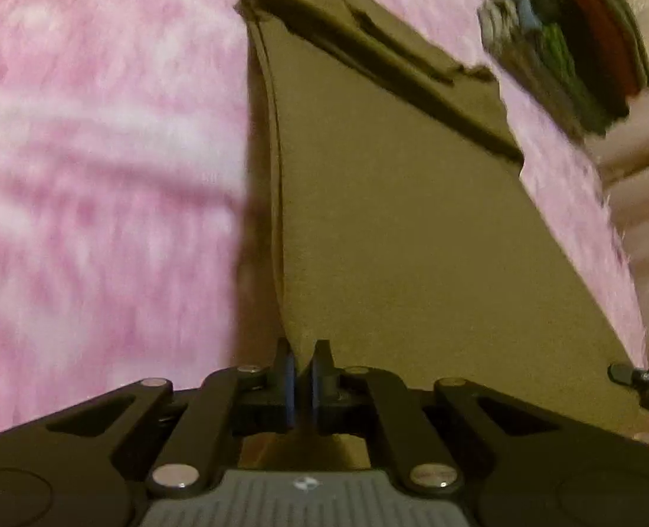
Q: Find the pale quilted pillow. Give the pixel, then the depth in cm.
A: No pale quilted pillow in view
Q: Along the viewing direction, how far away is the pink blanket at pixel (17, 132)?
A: Around 17.1 centimetres
